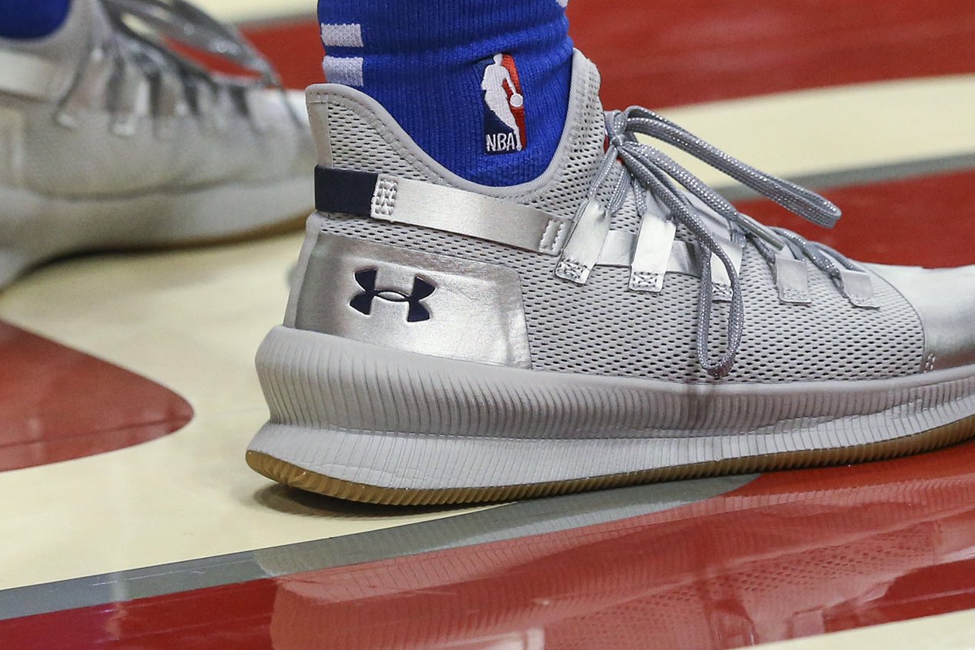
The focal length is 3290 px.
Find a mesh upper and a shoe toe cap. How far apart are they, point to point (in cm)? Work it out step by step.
Mesh upper: pixel (606, 295), depth ≈ 129.4 cm
Shoe toe cap: pixel (974, 310), depth ≈ 131.8 cm
Difference in the image plane ≈ 14.8 cm
Depth difference = 131.8 - 129.4 = 2.4 cm
Distance = √(difference in the image plane² + depth difference²) = √(14.8² + 2.4²) = 15.0 cm
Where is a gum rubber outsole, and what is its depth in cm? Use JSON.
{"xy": [651, 478], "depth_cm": 129.0}
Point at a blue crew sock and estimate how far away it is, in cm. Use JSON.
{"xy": [460, 55], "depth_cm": 127.3}
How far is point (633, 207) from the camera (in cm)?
131.3
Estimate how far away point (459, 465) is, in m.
1.264
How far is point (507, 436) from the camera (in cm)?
127.5
